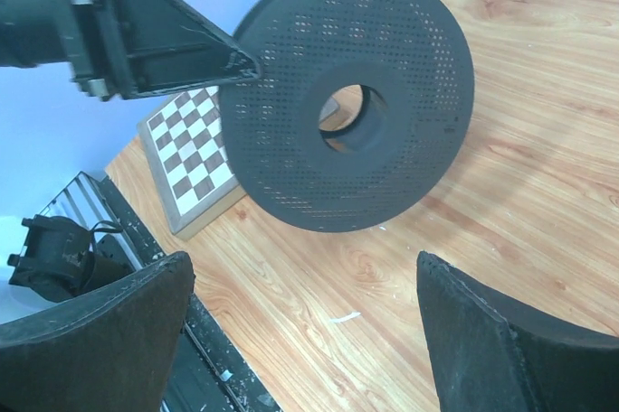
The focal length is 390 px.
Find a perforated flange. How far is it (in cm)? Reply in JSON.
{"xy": [387, 45], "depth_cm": 26.6}
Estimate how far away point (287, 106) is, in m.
0.27
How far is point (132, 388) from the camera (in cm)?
10.1
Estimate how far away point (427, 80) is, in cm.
28.7
